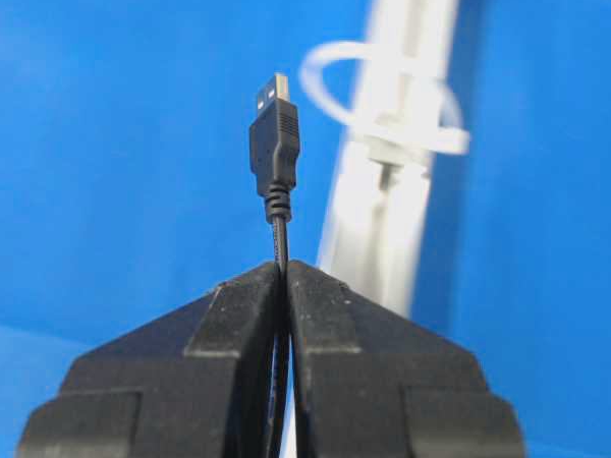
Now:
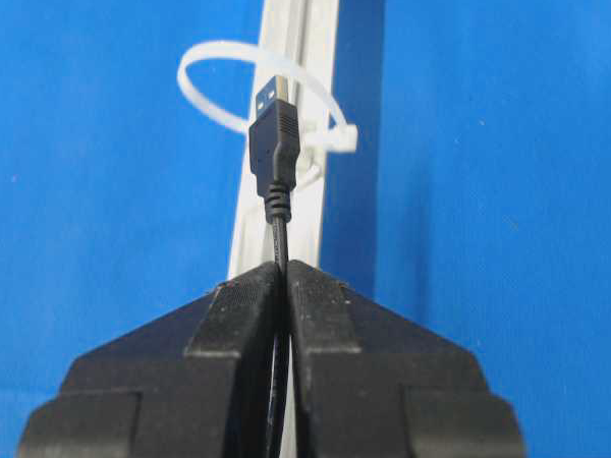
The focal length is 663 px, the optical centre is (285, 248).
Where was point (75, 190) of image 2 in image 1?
[177, 168]
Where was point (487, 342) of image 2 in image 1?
[565, 347]
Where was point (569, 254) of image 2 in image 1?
out of view
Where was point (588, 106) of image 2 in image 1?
out of view
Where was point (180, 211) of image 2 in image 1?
hidden
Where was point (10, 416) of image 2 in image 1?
hidden
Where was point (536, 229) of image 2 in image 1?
out of view
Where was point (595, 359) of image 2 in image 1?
out of view
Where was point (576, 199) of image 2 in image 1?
out of view
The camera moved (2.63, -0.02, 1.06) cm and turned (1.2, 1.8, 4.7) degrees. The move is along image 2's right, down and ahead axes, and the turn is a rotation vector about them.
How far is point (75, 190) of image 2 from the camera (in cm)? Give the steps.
In image 1: (177, 168)
Lens distortion: small
Corrected for the turn = (177, 168) rotated by (-1.2, -1.8, -4.7) degrees = (150, 192)
Shift in x = 150 - 75 = 75 px
Pixels from centre = 150 - 285 = -135 px
Depth = (focal length * move right - pixels from centre * move ahead) / shift = (663 * 2.63 - (-135) * 1.06) / 75 = (1743.69 - (-143.1)) / 75 = 1886.79 / 75 = 25.2 cm
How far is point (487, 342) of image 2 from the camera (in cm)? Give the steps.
In image 1: (565, 347)
Lens distortion: small
Corrected for the turn = (565, 347) rotated by (-1.2, -1.8, -4.7) degrees = (549, 338)
Shift in x = 549 - 487 = 62 px
Pixels from centre = 549 - 285 = 264 px
Depth = (focal length * move right - pixels from centre * move ahead) / shift = (663 * 2.63 - 264 * 1.06) / 62 = (1743.69 - 279.84) / 62 = 1463.85 / 62 = 23.6 cm
